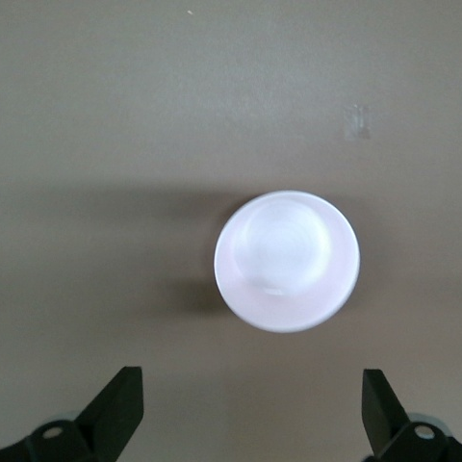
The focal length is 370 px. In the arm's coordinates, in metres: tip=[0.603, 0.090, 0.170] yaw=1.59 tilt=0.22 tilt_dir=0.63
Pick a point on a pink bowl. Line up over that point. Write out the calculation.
Pink bowl: pixel (287, 260)
Going straight down, the gripper lands at: (240, 253)
Offset right in the picture ≈ 0.042 m
Offset up in the picture ≈ -0.009 m
Picture right, in the arm's axes = (cos(yaw), sin(yaw)) = (cos(1.59), sin(1.59)) = (-0.019, 1.000)
Picture up, in the arm's axes = (-sin(yaw), cos(yaw)) = (-1.000, -0.019)
Move = offset right * picture right + offset up * picture up = 0.042 * (-0.019, 1.000) + (-0.009) * (-1.000, -0.019) = (0.008, 0.042) m
Target = tip + move = (0.603, 0.090) + (0.008, 0.042) = (0.611, 0.132) m
Distance to move = sqrt(0.008^2 + 0.042^2) = 0.043 m
Lined up before moving (within 0.02 m)? 0.043 >= 0.02, so no
